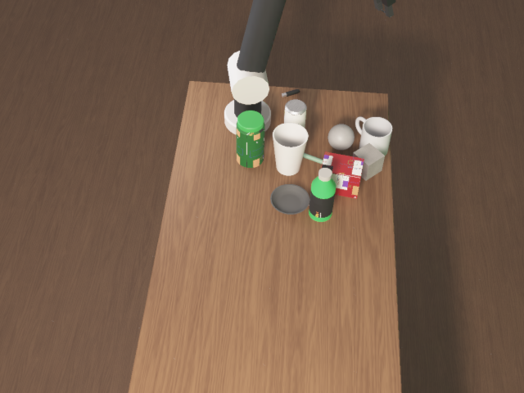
The straight-line distance between the bowl @ <290, 199> and the ball @ <341, 137> is 0.7 ft.
The distance between the lens and the cube @ <370, 160> is 6.2 ft.
The distance from the camera to the jar @ <250, 139> is 6.1 ft.
The bowl @ <290, 199> appears at a camera distance of 6.1 ft.
